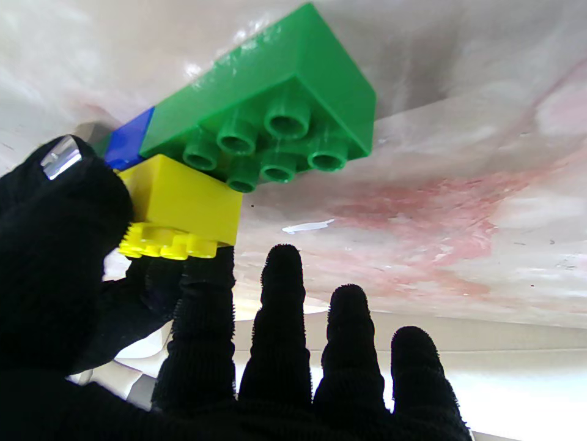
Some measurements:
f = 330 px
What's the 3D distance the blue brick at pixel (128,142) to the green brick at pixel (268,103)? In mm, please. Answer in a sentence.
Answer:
A straight line from the blue brick at pixel (128,142) to the green brick at pixel (268,103) would be 60 mm long.
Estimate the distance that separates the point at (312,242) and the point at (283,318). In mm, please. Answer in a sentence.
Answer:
The direct distance between the point at (312,242) and the point at (283,318) works out to 101 mm.
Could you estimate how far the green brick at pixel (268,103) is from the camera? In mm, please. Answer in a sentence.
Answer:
From the viewpoint of this photo, the green brick at pixel (268,103) is 75 mm away.
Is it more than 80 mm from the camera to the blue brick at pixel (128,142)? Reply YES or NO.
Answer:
YES
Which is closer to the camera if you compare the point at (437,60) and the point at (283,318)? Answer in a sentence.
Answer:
Checking the point at (437,60) against the point at (283,318), the one with less depth is the point at (437,60).
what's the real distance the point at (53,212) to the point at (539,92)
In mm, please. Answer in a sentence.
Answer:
The estimated distance from the point at (539,92) to the point at (53,212) is 113 mm.
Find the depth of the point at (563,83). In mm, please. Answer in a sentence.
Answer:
Seen from the camera, the point at (563,83) lies at a depth of 84 mm.
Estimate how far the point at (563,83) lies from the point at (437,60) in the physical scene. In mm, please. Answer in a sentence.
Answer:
The Euclidean distance from the point at (437,60) to the point at (563,83) measures 30 mm.
